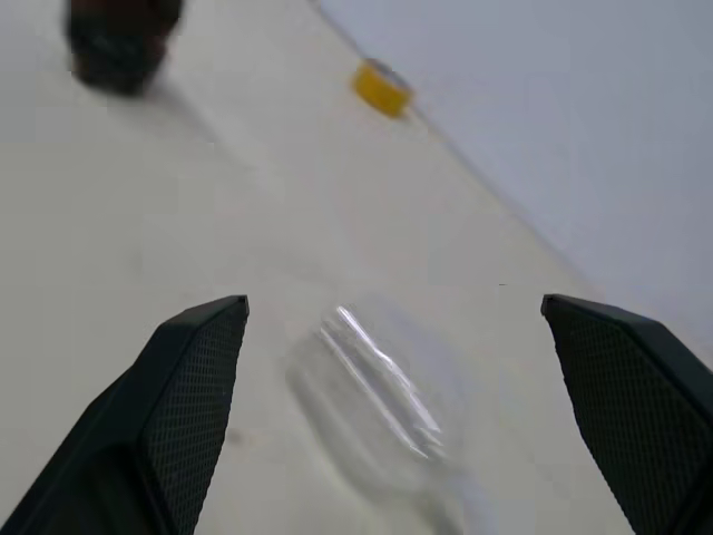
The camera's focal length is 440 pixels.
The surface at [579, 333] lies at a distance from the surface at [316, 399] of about 16.4 centimeters.
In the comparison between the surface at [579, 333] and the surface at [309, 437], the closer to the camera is the surface at [579, 333].
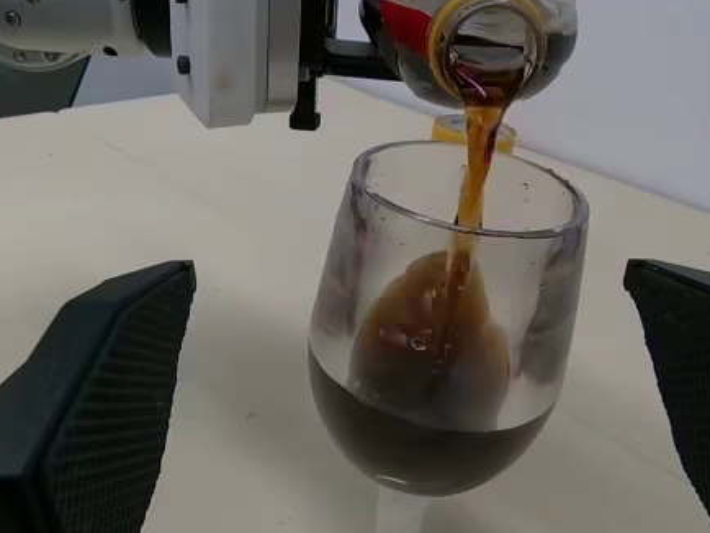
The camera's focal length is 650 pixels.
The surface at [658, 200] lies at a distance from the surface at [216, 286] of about 45.8 centimeters.
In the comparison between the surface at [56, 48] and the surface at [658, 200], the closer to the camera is the surface at [56, 48].
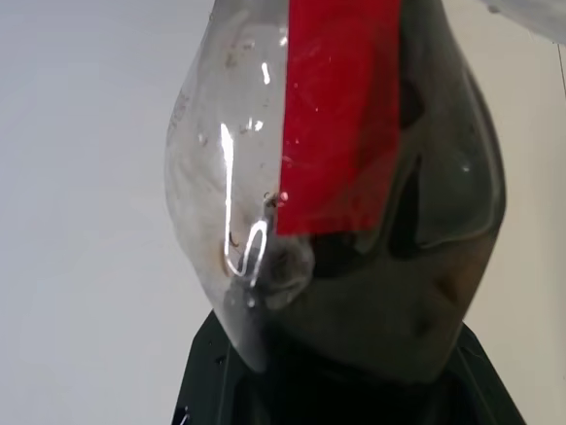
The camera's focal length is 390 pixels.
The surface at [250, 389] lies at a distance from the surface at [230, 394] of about 0.4 centimeters.
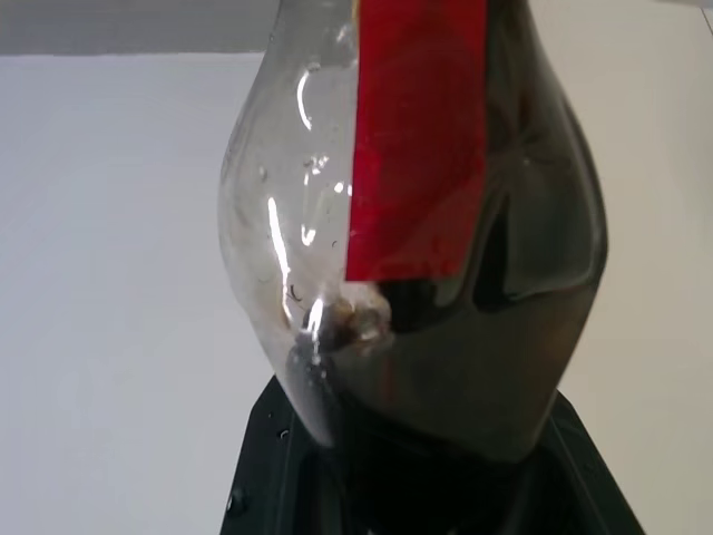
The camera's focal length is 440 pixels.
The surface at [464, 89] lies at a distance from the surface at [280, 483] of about 8.1 centimeters.
